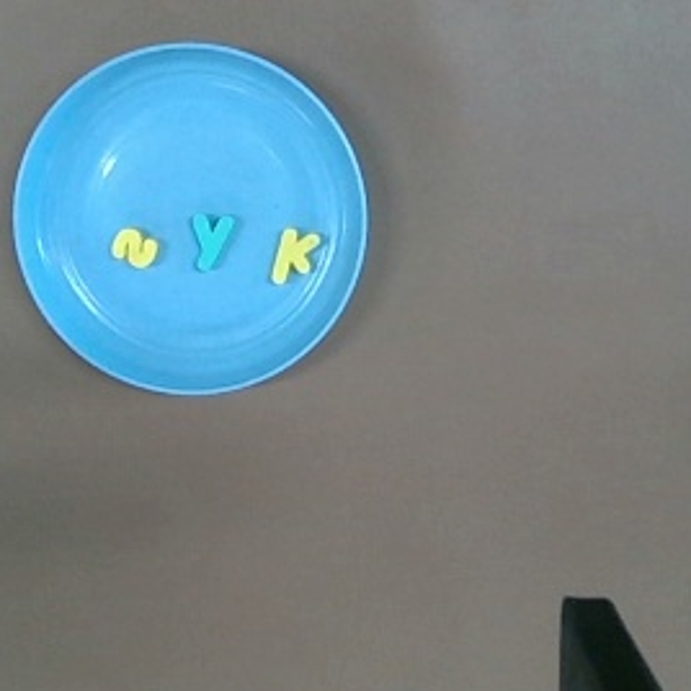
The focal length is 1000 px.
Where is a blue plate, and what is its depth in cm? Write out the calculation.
Location: (166, 135)
Edge pixels: (14, 219), (367, 219)
Apparent span = 367 − 14 = 353 px
True span ≈ 19.9 cm
Distance = focal length × true span ÷ apparent span = 1000 × 19.9 ÷ 353 = 56.4 cm
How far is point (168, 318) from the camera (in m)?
0.586
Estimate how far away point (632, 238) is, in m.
0.586
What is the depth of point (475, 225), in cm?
58.6
